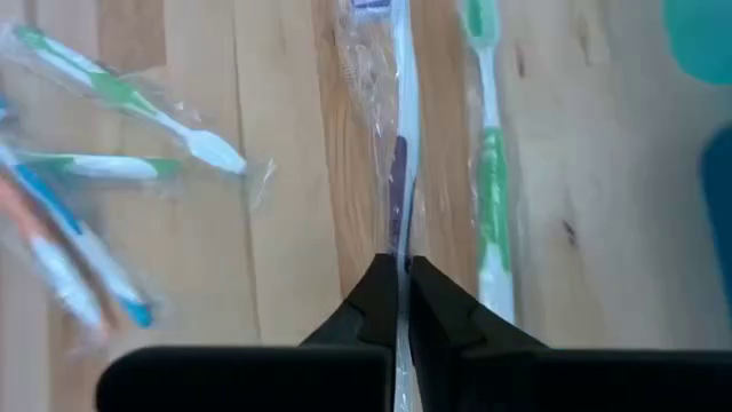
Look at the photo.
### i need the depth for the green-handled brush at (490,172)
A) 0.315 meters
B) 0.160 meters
B) 0.160 meters

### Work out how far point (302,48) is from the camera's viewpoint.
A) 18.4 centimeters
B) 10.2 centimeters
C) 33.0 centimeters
A) 18.4 centimeters

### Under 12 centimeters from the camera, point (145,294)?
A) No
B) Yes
A) No

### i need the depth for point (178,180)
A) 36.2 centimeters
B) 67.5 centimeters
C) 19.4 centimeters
C) 19.4 centimeters

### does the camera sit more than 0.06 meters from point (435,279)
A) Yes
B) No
A) Yes

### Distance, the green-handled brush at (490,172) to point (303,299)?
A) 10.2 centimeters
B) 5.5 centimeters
A) 10.2 centimeters

